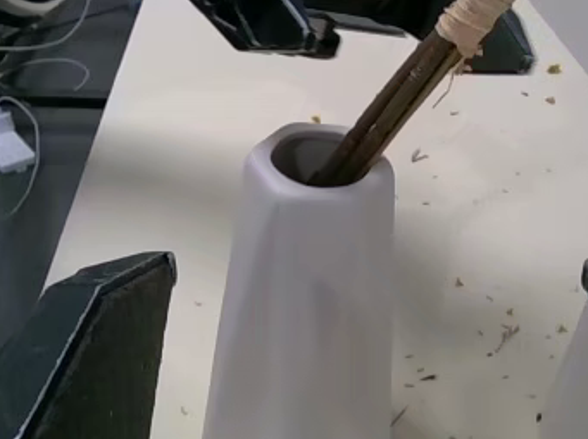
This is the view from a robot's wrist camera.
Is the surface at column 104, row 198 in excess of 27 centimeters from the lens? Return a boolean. true
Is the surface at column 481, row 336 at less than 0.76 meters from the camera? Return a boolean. true
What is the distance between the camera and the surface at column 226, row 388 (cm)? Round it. 24 centimeters
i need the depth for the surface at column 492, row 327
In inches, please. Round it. 13 inches
